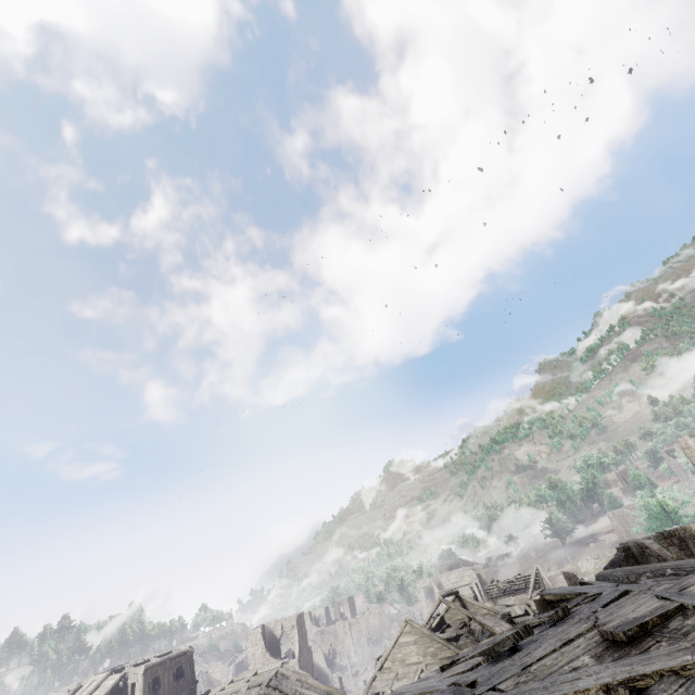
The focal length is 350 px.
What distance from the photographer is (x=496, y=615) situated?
38062mm

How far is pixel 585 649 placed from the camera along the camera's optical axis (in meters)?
4.55

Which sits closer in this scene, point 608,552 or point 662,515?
point 662,515

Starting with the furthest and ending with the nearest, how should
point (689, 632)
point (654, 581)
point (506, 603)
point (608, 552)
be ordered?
1. point (608, 552)
2. point (506, 603)
3. point (654, 581)
4. point (689, 632)

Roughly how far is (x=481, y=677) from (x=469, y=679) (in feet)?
1.03

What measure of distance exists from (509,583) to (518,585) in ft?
5.00

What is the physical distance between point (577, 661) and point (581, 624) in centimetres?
112

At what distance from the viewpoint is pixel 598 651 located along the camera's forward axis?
4.43 m

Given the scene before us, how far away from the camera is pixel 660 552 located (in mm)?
24250

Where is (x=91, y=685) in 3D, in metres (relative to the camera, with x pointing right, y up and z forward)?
(-23.47, -31.04, 31.89)

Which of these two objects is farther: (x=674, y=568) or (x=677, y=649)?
(x=674, y=568)

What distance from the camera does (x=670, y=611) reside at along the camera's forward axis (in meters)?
4.76

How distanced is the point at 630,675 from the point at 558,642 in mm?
1659

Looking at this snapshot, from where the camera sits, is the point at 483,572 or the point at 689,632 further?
the point at 483,572

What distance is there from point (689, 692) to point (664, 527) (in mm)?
71771

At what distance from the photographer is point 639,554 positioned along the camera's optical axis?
2583 centimetres

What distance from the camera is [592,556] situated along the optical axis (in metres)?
72.0

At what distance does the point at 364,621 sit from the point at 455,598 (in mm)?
45375

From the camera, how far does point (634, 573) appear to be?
829 centimetres

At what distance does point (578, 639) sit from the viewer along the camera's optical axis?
16.1 ft

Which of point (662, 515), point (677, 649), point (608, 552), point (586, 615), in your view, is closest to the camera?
point (677, 649)

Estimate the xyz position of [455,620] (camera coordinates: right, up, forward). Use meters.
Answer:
(12.42, -31.39, 39.94)

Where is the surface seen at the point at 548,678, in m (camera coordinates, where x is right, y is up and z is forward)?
(2.41, -3.95, 4.16)
